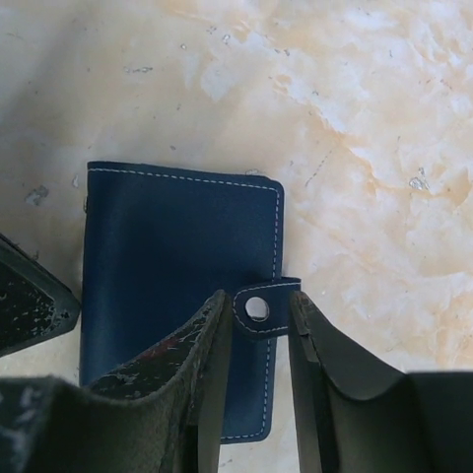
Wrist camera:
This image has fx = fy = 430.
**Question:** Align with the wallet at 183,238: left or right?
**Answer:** Left.

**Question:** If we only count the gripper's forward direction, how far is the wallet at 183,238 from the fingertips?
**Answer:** 2.5 centimeters.

